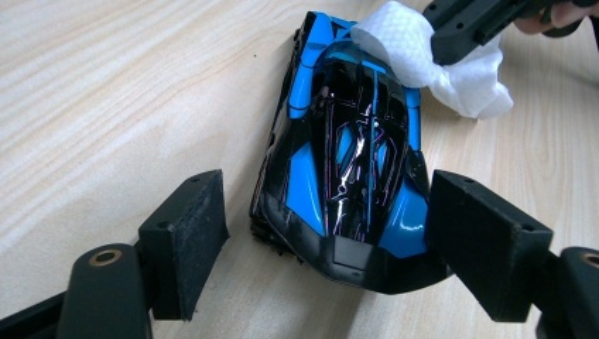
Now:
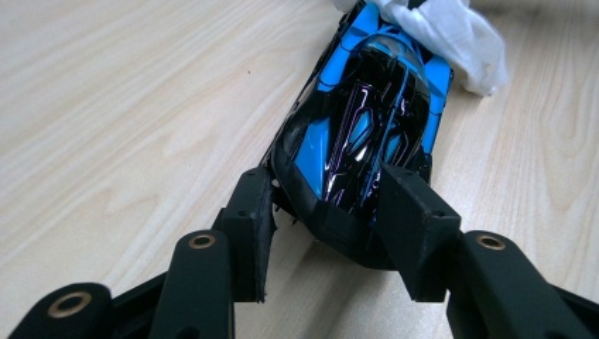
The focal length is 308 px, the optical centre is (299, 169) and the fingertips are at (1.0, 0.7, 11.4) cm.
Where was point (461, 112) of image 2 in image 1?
[461, 131]
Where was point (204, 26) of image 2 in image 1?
out of view
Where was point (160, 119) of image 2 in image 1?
[148, 103]
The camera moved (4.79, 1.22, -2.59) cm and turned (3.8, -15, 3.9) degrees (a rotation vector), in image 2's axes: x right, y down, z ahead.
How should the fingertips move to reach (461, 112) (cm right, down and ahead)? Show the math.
In image 1: (461, 131)
Lens distortion: small
Without the rotation = (461, 131) rotated by (-3.8, 15, -3.9) degrees = (578, 130)
Disparity in x = 578 - 461 = 117 px
Pixels from centre = 578 - 299 = 279 px
Depth = (focal length * move right - pixels from centre * move ahead) / disparity = (308 * 4.79 - 279 * (-2.59)) / 117 = (1475.32 - (-722.61)) / 117 = 2197.93 / 117 = 18.8 cm
Right of the camera = (x - centre x) * depth / focal length = (461 - 299) * 18.8 / 308 = 9.9 cm
Down from the camera = (y - centre y) * depth / focal length = (112 - 169) * 18.8 / 308 = -3.5 cm
From the fingertips = (right, down, depth) - fingertips = (9.9, -3.5, 18.8) - (1.0, 0.7, 11.4) = (8.9, -4.2, 7.4) cm
If I closed now, would that point be between the fingertips? no
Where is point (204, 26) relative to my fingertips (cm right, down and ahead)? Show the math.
In image 1: out of view, so can't triangulate
Depth ≈ 21.9 cm
Right of the camera ≈ -6.9 cm
Down from the camera ≈ -10.3 cm
From the fingertips = (right, down, depth) - fingertips = (-6.9, -10.3, 21.9) - (1.0, 0.7, 11.4) = (-7.9, -11.0, 10.5) cm
If I closed now, would that point be between the fingertips? no
